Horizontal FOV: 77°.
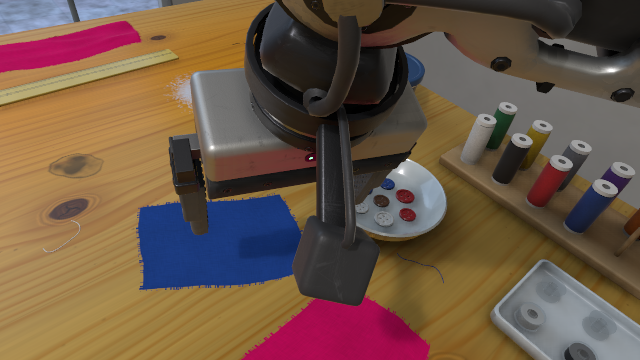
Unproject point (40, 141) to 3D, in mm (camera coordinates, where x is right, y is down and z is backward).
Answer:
(-306, -42, -441)

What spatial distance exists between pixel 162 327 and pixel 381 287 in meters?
0.178

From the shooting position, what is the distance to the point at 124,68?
0.563 metres

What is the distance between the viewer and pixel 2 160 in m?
0.415

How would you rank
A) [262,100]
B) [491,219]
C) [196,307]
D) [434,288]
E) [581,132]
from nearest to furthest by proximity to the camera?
[262,100] → [196,307] → [434,288] → [491,219] → [581,132]

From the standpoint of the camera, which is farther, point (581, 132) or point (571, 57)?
point (581, 132)

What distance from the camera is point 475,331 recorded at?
0.325m

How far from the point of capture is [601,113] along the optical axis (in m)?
0.921

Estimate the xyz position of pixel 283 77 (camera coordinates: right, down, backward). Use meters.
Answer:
(-0.013, -0.037, -0.146)

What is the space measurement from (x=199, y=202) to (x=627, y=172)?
1.291 feet

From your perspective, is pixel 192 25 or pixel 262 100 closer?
pixel 262 100

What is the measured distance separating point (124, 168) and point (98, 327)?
17.8 centimetres

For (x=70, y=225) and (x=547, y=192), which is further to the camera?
(x=547, y=192)

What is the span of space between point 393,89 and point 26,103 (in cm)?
50.3

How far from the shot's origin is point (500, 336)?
32.3 centimetres

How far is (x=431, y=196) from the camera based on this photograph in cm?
41.9

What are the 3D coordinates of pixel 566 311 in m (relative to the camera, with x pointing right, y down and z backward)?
(0.210, 0.112, -0.343)

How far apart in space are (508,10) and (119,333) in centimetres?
31.8

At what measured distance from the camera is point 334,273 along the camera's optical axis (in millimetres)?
135

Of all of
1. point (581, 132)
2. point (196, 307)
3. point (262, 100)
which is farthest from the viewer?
point (581, 132)

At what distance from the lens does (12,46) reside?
58.1 centimetres

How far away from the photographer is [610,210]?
428 mm

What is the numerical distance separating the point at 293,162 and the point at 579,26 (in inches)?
4.85
